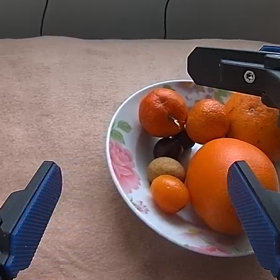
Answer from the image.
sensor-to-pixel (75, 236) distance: 18.2 centimetres
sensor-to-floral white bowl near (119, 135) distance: 21.4 centimetres
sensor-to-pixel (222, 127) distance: 20.4 centimetres
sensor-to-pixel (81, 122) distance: 25.1 centimetres
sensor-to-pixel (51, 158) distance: 22.0 centimetres
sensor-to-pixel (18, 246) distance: 7.4 centimetres
